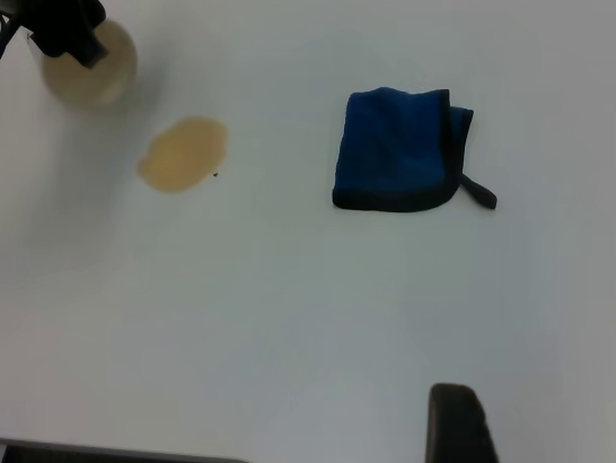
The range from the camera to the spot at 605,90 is 62.9 centimetres.
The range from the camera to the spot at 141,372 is 50.9 centimetres.
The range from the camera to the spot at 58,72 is 61.5 centimetres.
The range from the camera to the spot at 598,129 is 60.3 centimetres.
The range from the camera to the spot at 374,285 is 53.4 centimetres.
